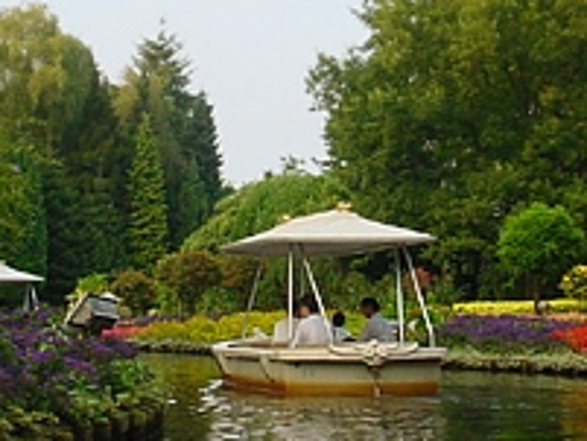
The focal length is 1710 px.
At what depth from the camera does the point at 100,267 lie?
2963 inches

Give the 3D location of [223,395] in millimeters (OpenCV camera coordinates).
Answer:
(-955, 2384, 23252)

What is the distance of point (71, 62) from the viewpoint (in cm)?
7636

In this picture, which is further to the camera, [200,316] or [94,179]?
[94,179]

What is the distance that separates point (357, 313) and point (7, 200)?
16.1m

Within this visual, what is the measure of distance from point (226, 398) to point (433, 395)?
2.71 meters

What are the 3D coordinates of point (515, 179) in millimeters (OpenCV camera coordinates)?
(6192, -1141, 48285)

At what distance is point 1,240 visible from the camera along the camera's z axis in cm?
2660

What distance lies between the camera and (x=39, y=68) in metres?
75.4

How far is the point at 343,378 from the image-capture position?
22.1 meters

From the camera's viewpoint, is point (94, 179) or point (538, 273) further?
point (94, 179)

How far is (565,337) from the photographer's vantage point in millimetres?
31567

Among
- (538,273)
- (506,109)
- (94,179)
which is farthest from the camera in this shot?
(94,179)

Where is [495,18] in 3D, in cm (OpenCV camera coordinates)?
(582, -583, 4998)

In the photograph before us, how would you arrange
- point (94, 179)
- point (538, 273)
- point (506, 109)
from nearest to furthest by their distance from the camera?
point (538, 273)
point (506, 109)
point (94, 179)

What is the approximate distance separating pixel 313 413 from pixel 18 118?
56313mm

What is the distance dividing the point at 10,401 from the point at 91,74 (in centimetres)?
6731

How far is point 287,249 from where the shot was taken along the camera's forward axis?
84.8ft

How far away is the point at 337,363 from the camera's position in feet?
72.4

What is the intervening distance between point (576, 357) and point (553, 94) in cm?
2269

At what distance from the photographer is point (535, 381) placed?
89.8 feet

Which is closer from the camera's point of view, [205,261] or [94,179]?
[205,261]

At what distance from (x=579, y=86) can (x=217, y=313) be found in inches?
501
